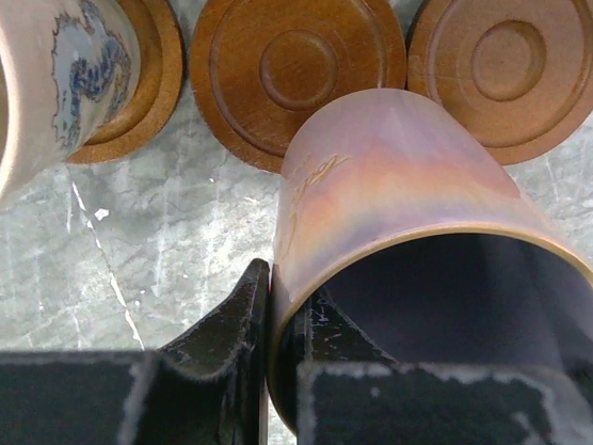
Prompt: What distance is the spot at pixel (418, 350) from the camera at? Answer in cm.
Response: About 15.4 cm.

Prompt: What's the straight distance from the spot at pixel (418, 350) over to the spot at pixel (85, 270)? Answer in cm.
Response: I get 21.0 cm.

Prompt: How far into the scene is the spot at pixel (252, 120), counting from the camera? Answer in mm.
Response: The depth is 241 mm.

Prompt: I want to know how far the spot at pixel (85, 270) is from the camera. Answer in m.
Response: Depth: 0.280 m.

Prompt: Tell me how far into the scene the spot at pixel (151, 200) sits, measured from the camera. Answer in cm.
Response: The spot at pixel (151, 200) sits about 26.5 cm away.

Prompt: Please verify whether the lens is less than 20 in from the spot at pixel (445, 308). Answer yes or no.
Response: yes

